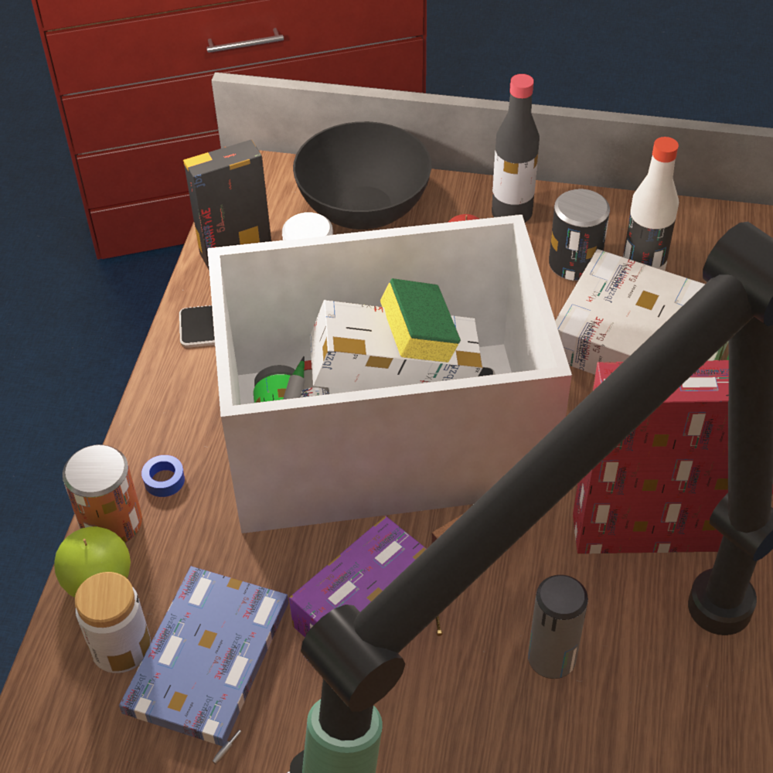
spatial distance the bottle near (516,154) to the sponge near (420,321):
0.41 metres
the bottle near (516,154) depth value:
1.79 metres
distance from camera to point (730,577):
1.39 metres
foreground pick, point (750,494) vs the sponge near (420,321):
point (750,494)
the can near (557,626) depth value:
1.33 metres
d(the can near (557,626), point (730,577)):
0.20 metres
